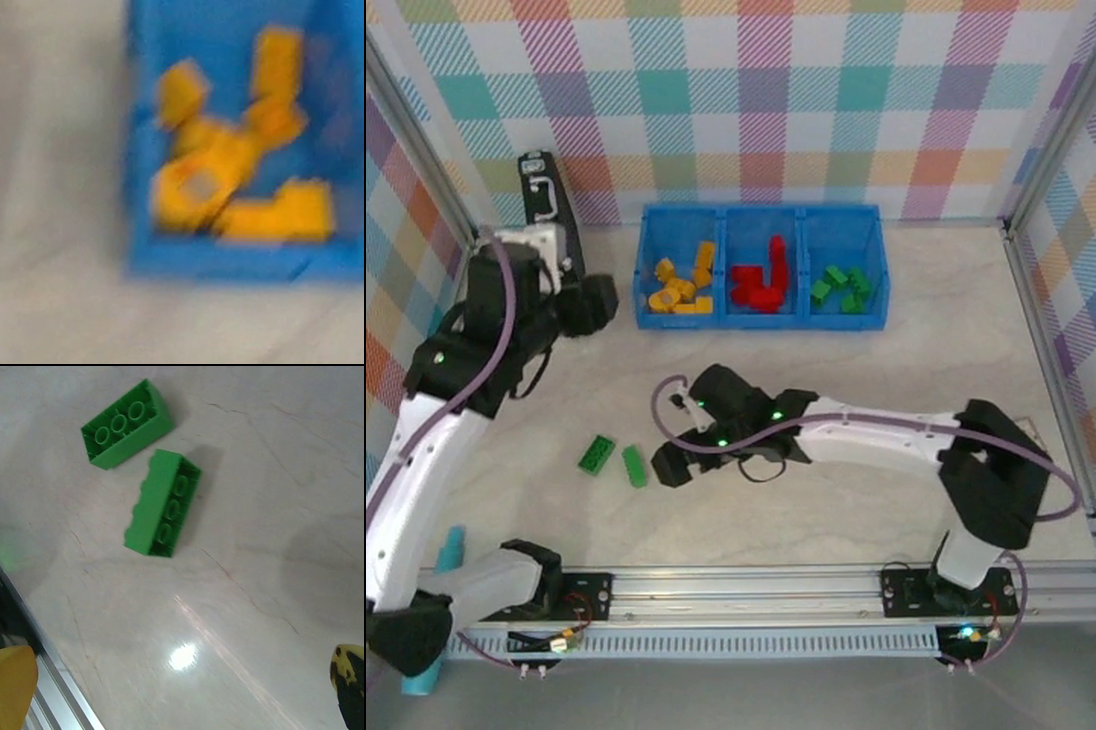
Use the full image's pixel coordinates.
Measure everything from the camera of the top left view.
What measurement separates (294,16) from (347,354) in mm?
262

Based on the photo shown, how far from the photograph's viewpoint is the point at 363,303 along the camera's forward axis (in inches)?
18.70

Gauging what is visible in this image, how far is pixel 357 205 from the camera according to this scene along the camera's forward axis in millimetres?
425

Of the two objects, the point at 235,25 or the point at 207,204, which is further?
the point at 235,25

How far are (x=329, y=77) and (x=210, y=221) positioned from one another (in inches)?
5.28

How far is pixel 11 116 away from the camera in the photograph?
0.505 m

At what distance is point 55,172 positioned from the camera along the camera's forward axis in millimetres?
488

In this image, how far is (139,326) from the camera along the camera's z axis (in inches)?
17.41

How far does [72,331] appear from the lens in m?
0.434

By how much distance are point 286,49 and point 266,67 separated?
23 millimetres

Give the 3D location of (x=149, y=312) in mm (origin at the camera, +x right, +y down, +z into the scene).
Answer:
(-20, 84, 448)

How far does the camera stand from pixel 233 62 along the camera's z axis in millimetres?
559

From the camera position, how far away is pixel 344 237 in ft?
1.452

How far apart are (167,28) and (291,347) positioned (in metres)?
0.265

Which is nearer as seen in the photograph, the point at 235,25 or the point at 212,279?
the point at 212,279

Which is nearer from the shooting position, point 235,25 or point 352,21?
point 352,21

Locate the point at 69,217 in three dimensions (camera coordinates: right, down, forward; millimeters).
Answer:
(-76, 24, 473)
